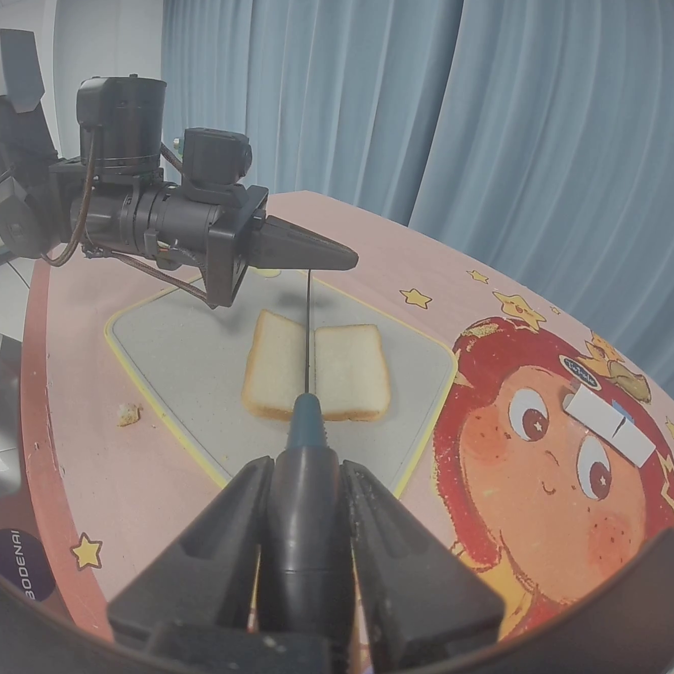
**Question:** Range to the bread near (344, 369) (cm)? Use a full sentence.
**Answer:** Along the camera's viewing axis, the bread near (344, 369) is 17.7 cm out.

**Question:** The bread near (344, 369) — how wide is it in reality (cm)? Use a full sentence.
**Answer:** For the bread near (344, 369), the width is 5.2 cm.

